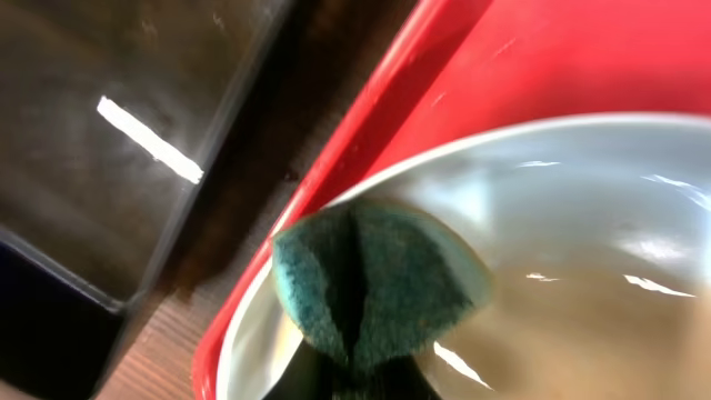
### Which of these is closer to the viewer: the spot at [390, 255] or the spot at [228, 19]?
spot at [390, 255]

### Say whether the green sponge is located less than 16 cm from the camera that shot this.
Yes.

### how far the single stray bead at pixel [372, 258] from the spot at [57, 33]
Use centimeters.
Not in the image.

